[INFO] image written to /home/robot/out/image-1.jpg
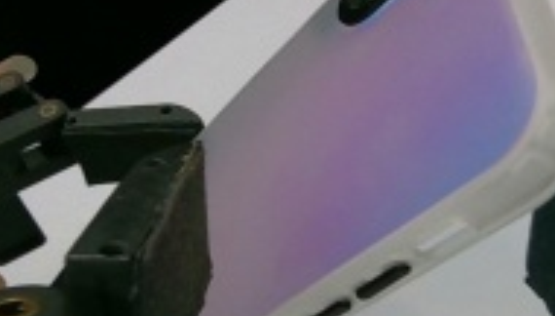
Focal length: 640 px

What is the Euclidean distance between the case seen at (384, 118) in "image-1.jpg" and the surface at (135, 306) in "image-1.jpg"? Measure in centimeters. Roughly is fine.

5

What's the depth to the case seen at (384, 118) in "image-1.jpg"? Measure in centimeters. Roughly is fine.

11

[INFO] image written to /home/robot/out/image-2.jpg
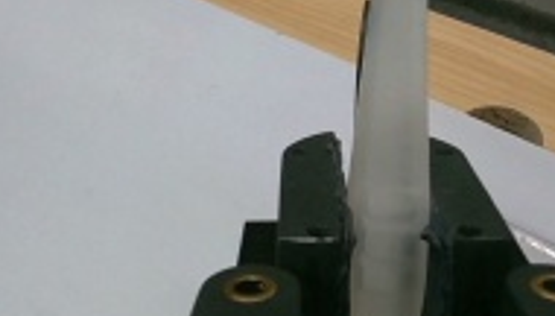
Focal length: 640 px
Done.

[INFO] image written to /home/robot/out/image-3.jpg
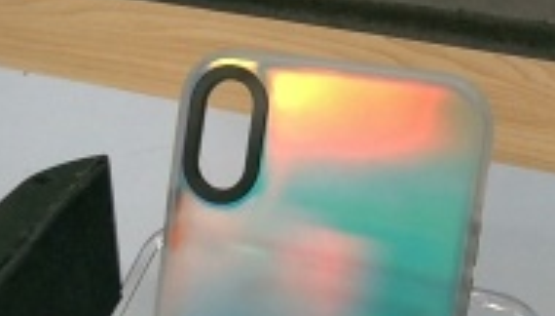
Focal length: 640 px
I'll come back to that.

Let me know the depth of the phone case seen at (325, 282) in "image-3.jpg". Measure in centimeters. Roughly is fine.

14

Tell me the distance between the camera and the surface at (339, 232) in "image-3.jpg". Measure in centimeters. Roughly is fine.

14

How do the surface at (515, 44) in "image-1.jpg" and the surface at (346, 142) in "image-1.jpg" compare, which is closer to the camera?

surface at (515, 44) in "image-1.jpg"

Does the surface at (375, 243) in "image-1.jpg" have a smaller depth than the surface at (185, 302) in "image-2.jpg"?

Yep

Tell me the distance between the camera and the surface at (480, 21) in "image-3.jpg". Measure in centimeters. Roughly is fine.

129

